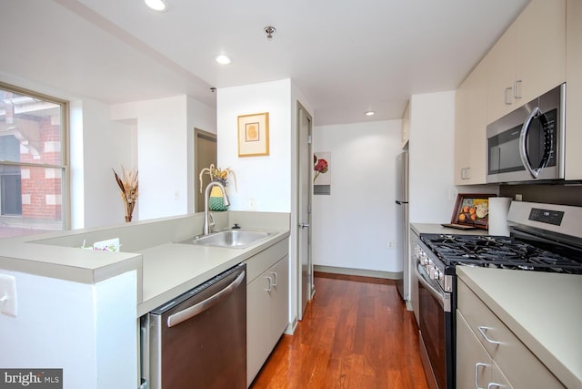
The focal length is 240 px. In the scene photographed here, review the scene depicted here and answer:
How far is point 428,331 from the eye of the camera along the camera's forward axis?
1.54 meters

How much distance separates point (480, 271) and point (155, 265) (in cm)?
149

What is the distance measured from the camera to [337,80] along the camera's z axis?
2.23 meters

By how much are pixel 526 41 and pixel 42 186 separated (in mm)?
4631

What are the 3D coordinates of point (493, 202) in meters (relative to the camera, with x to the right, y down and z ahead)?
(1.50, 0.06, 1.82)

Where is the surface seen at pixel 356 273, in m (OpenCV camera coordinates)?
(0.99, 1.19, 3.68)

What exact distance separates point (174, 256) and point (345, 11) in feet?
5.35

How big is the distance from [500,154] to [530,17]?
72 cm

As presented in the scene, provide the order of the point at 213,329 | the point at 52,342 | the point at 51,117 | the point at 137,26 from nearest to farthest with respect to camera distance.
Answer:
1. the point at 52,342
2. the point at 213,329
3. the point at 137,26
4. the point at 51,117

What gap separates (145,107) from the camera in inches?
126

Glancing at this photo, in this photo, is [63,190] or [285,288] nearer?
[285,288]

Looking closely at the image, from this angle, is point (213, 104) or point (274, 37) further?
point (213, 104)

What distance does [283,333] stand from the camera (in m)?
2.17

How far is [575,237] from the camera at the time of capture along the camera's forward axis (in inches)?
47.2

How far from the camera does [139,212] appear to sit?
10.7ft

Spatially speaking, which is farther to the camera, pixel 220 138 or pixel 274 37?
pixel 220 138

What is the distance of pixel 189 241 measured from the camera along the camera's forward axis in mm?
1728

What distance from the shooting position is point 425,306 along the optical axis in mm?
1633

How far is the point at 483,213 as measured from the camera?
2.16 m

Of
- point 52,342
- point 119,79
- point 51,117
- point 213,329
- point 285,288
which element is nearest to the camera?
point 52,342

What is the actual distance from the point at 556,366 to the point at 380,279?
317cm

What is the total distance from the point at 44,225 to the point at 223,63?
10.00ft

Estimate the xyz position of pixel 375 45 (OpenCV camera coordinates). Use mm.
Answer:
(572, -1015, 1665)
